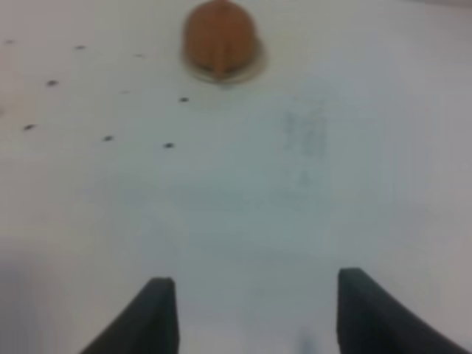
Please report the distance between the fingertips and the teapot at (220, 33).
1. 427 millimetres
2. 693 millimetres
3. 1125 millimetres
1
